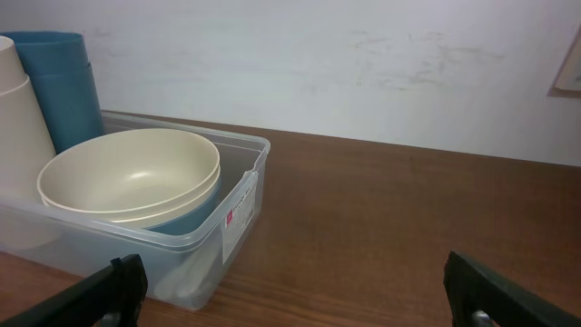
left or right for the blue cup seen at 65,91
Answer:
I'd say left.
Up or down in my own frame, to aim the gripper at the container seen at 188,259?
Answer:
It's down.
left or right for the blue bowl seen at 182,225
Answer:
I'd say left.
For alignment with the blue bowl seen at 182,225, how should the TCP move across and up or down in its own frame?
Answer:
Move the gripper 0.102 m left and 0.101 m down.
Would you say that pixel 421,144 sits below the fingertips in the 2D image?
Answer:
No.
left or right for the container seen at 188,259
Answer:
I'd say left.
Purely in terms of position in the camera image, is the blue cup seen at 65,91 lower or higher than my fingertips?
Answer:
The blue cup seen at 65,91 is higher in the camera image.
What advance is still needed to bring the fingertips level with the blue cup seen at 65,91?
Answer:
0.247 m forward.
